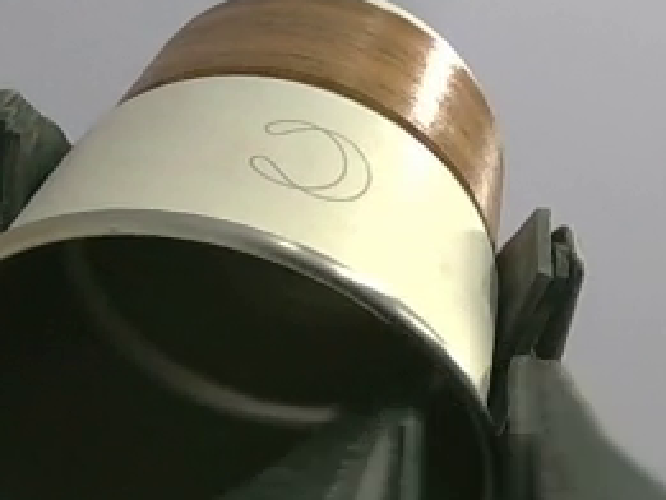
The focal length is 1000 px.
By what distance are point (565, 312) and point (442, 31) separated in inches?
25.19

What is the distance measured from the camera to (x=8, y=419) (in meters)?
0.162

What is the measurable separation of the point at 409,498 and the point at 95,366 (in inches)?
3.28

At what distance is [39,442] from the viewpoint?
0.165 metres

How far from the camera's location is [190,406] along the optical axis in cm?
18.5

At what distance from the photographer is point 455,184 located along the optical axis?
0.505 feet

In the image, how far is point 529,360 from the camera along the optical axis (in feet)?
0.440

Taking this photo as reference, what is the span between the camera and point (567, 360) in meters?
0.744

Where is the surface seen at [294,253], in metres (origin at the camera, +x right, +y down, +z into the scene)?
(-0.004, 0.000, 0.124)

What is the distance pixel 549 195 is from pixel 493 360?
62.4cm

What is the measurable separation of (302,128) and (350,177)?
0.033 ft

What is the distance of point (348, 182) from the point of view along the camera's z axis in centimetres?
13.7

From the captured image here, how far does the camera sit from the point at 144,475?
17.4cm

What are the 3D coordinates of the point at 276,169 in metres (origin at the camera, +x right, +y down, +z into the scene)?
(-0.007, -0.010, 0.133)

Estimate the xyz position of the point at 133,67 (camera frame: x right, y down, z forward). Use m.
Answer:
(-0.137, -0.130, 0.748)

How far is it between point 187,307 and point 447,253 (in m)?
0.063

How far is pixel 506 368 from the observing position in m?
0.146
